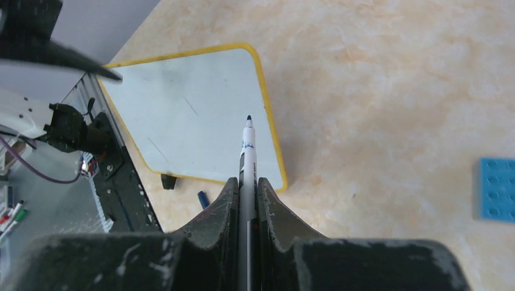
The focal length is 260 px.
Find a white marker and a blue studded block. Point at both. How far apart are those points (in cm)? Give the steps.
White marker: at (248, 145), depth ≈ 16.1 cm
Blue studded block: at (495, 189), depth ≈ 26.0 cm
Difference in the image plane ≈ 24.7 cm
Depth difference = 26.0 - 16.1 = 9.9 cm
Total distance = √(difference in the image plane² + depth difference²) = √(24.7² + 9.9²) = 26.6 cm
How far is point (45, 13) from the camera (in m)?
0.21
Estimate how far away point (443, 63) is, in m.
0.35
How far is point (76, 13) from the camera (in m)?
0.69
